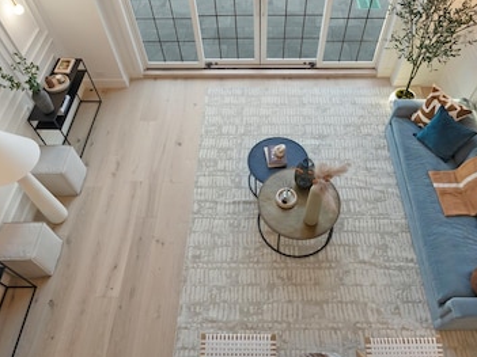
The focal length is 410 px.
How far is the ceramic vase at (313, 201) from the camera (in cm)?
320.1
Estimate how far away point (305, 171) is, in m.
3.527
